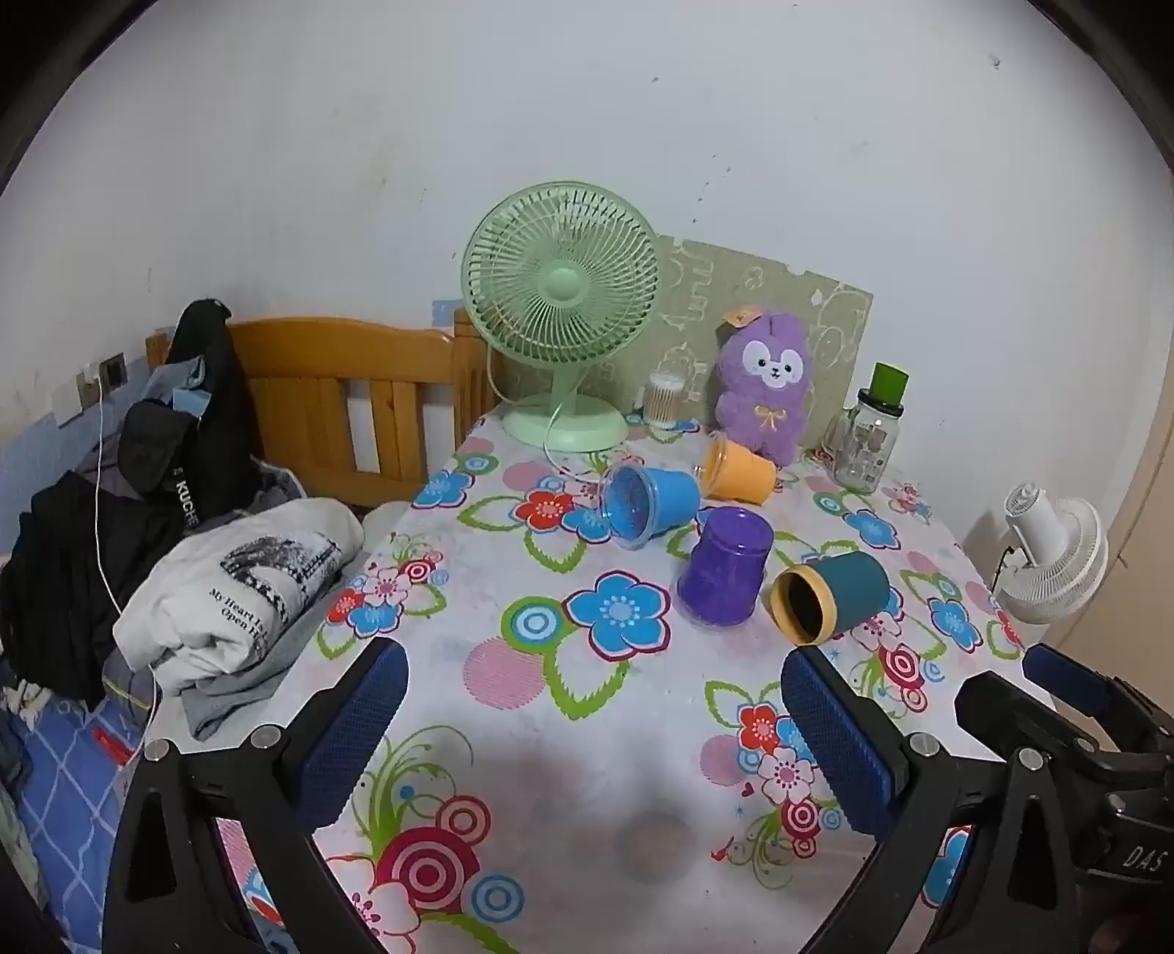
Q: Within the frame, could more equal-width items be lined up side by side to the right of the purple plush toy than to its left?
A: yes B: no
A: B
Q: Stretching a string straight from the camera to each, which of the purple cup at (725, 567) or the green lid needs less string?
A: the purple cup B: the green lid
A: A
Q: To push the green desk fan closer to the green lid, which way in the camera image should the gripper shove it, right or left?
A: right B: left
A: A
Q: Drawing a vertical divider line midway between the purple plush toy and the green desk fan, which side of it is the purple plush toy on, right or left?
A: right B: left
A: A
Q: Would it be correct to say the blue cup at (650, 503) sits farther from the lens than the purple plush toy?
A: yes B: no
A: B
Q: Zoomed in at the top of this image and scrolling down, which of the purple cup at (725, 567) or the green desk fan comes into view first?
A: the purple cup B: the green desk fan
A: B
